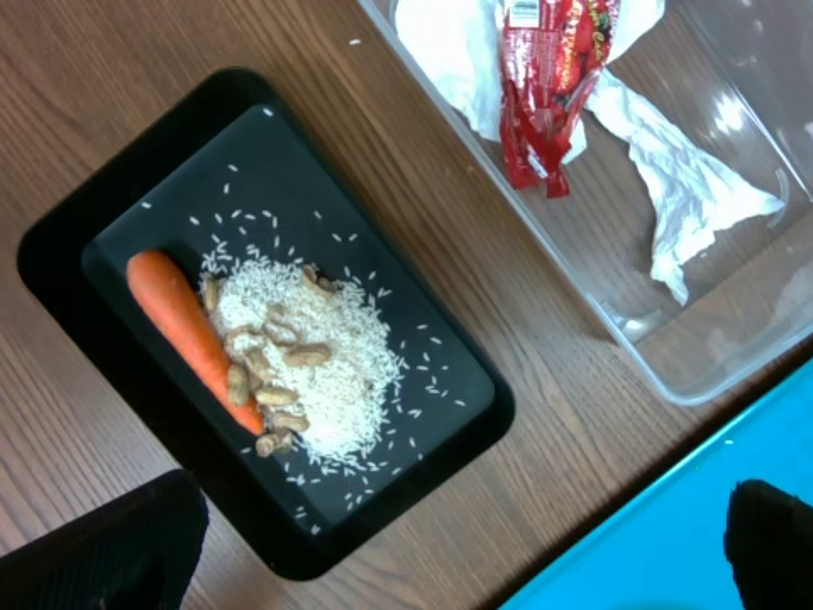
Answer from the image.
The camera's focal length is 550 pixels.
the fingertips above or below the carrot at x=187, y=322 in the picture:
below
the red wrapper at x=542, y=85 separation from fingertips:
277 mm
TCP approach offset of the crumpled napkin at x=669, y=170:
268 mm
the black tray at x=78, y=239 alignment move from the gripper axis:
left: 252 mm; down: 43 mm
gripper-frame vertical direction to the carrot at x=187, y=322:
down
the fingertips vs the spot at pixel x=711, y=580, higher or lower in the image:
higher
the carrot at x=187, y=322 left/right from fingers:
left: 176 mm
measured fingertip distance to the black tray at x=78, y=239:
367 mm
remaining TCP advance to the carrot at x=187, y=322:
232 mm
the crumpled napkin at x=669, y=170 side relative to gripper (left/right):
right
